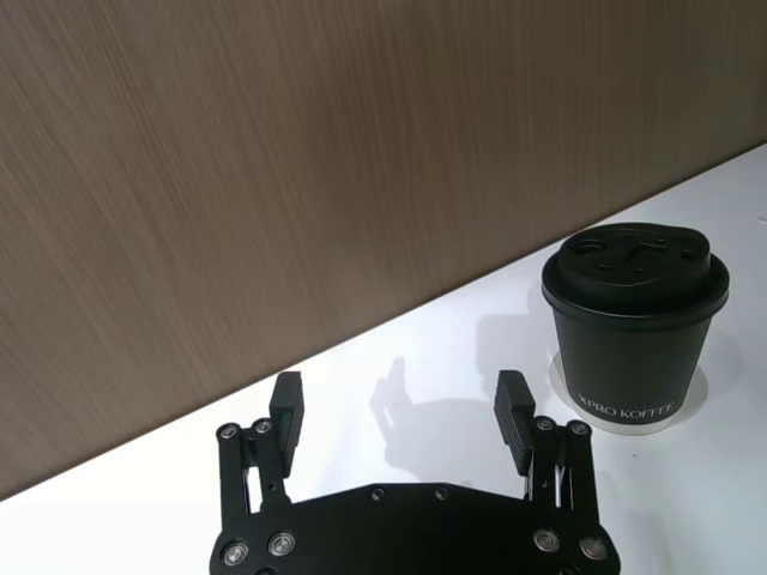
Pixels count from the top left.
1. What size is the cup along its longest edge, in centimetres?
11.6
